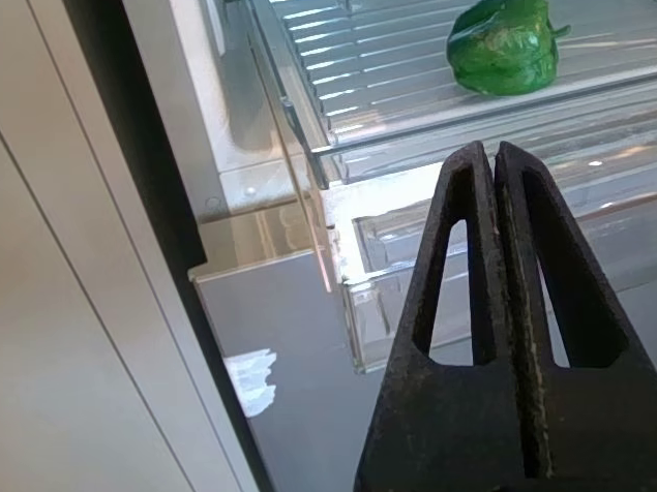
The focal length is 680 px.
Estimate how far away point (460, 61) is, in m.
0.521
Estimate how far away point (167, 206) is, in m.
0.563
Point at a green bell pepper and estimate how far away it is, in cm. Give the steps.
Position in the image: (504, 40)
Opposite edges: (452, 69), (552, 26)
Span in pixels = √((552 - 452)² + (69 - 26)²) = 109 px
Real span ≈ 8.3 cm
Distance = focal length × real span / span in pixels = 680 × 8.3 / 109 = 51.8 cm
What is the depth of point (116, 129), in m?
0.498
